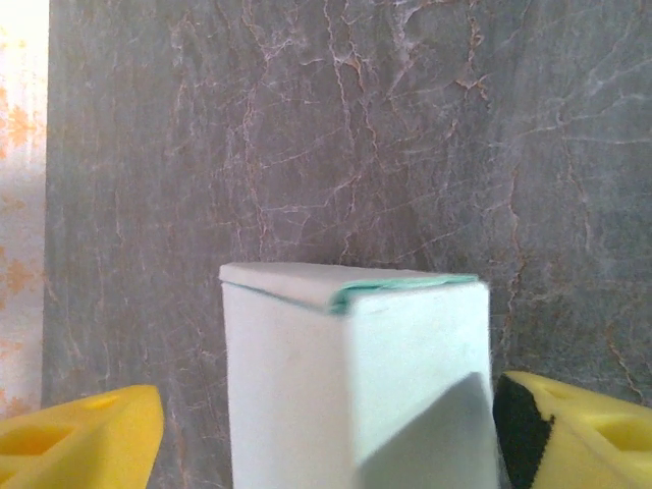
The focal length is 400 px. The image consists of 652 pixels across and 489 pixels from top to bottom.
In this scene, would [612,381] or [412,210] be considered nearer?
[612,381]

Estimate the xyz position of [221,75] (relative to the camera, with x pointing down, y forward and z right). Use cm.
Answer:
(-9.3, 21.9, -5.5)

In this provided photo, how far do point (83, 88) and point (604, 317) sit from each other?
1.249 ft

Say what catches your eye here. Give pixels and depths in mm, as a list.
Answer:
- paper box [346,377]: 84 mm

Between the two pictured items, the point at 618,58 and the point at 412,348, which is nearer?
the point at 412,348

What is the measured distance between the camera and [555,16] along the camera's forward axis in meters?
0.122

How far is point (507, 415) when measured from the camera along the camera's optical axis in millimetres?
87

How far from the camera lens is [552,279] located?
0.414 feet

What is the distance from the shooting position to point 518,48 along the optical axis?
129mm

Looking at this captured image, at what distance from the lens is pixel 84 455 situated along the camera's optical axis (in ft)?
0.217

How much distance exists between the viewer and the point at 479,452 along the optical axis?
0.325ft

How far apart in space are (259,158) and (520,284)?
0.440 feet

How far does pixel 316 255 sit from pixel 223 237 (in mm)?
67

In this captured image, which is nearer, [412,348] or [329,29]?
[412,348]

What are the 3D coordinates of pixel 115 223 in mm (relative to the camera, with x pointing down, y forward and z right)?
(-17, 303, -156)

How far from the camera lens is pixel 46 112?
1.237ft

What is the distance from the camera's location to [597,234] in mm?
118

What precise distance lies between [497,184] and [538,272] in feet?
0.104
